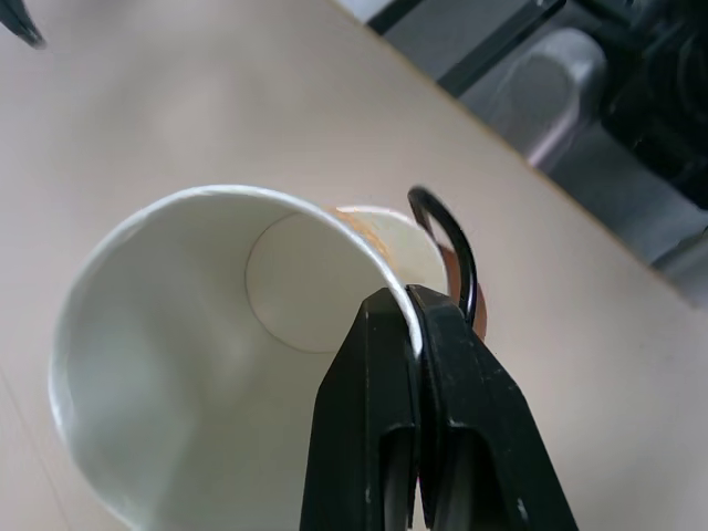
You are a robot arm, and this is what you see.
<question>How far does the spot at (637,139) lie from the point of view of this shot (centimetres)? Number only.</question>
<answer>36.8</answer>
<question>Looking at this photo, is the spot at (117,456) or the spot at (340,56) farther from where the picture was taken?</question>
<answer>spot at (340,56)</answer>
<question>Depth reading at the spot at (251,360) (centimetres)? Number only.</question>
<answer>14.2</answer>
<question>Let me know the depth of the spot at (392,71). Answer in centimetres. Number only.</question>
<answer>31.3</answer>
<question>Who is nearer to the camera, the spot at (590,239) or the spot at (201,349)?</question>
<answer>spot at (201,349)</answer>
